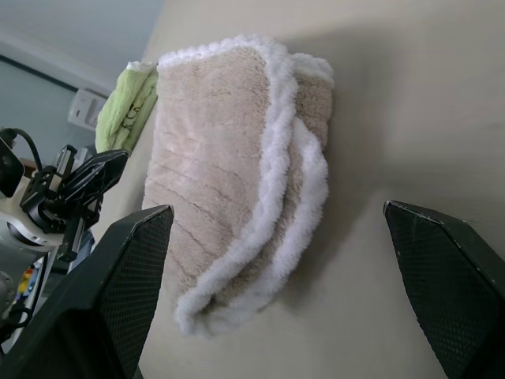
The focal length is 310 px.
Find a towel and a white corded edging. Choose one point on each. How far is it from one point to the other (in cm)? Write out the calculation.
Towel: at (237, 163), depth ≈ 12.4 cm
White corded edging: at (274, 162), depth ≈ 10.4 cm
Gap in the image plane ≈ 1.3 cm
Depth gap = 12.4 − 10.4 = 2.0 cm
Distance = √(gap in the image plane² + depth gap²) = √(1.3² + 2.0²) = 2.4 cm
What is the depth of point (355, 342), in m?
0.097
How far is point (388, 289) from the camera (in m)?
0.094
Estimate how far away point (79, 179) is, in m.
0.272
